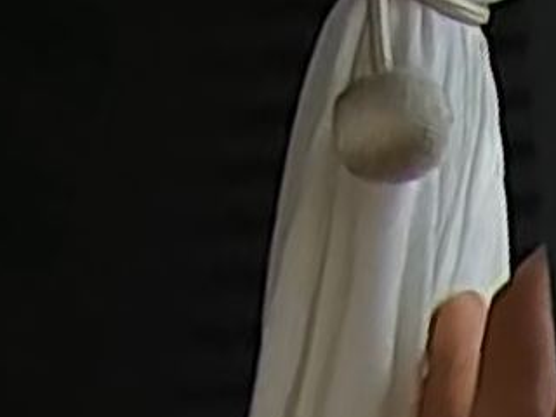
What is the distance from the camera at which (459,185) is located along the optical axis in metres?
0.414

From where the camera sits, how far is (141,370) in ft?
2.491

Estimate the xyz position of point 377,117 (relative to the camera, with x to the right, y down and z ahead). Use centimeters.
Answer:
(2.6, -2.4, 36.3)

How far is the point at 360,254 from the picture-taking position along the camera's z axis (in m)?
0.395

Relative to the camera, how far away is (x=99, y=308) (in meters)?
0.712

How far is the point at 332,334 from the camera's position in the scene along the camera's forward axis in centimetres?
39.5

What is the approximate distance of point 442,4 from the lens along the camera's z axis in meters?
0.428

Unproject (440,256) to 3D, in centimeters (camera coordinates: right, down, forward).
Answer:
(4.8, 1.4, 40.4)

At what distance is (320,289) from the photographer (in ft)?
1.318

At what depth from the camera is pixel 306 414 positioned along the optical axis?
1.283ft

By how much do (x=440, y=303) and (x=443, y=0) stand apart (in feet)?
0.319

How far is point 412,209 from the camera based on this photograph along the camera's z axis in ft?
1.299

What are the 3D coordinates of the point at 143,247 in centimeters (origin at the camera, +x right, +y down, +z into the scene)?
(-6.9, 2.0, 73.2)
